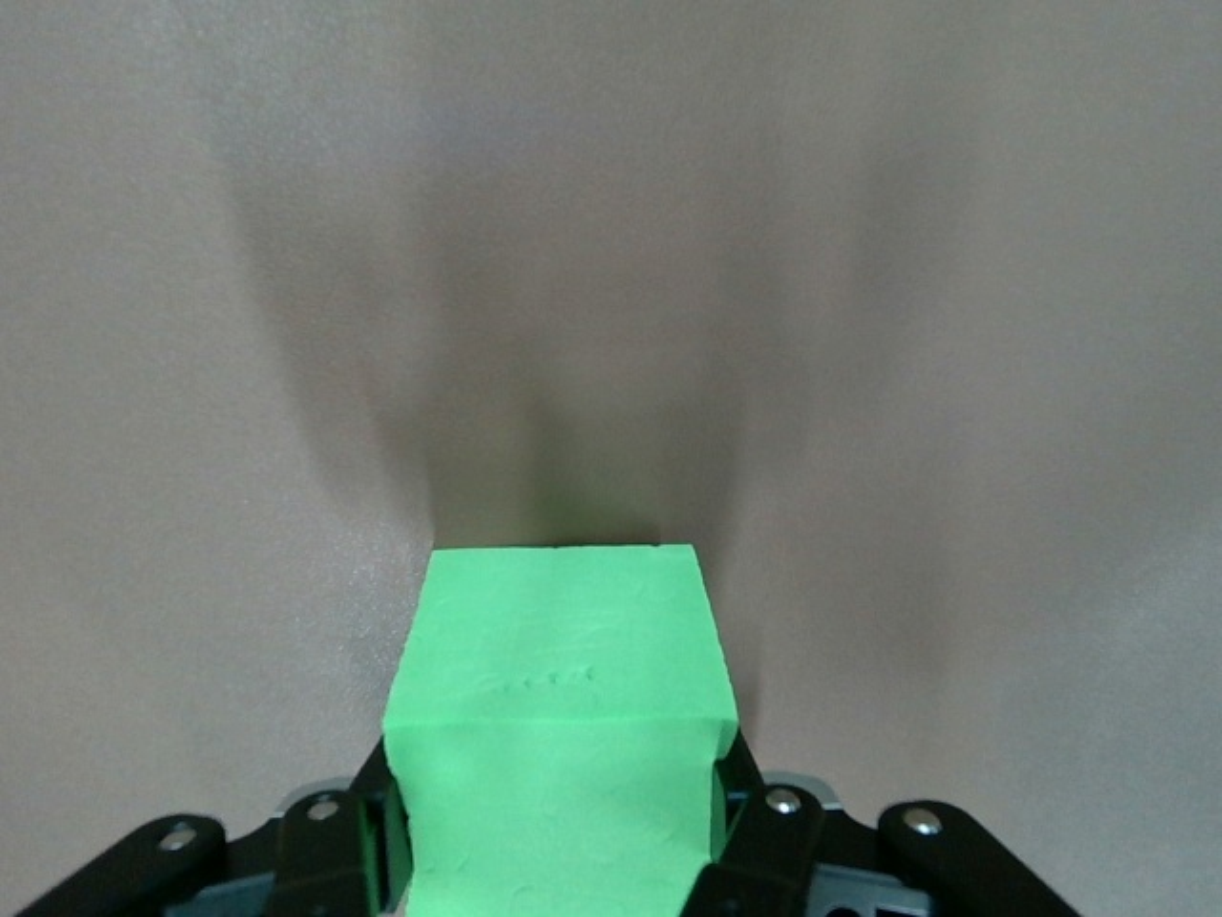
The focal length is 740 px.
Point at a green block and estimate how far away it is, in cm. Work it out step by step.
Position in the image: (562, 717)
Edge pixels: (384, 731), (736, 731)
Apparent size = 736 - 384 = 352 px
Physical size ≈ 5.7 cm
Depth = focal length × physical size / apparent size = 740 × 5.7 / 352 = 12.0 cm
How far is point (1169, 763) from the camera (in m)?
0.238
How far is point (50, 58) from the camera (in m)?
0.124
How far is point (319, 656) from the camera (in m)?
0.177
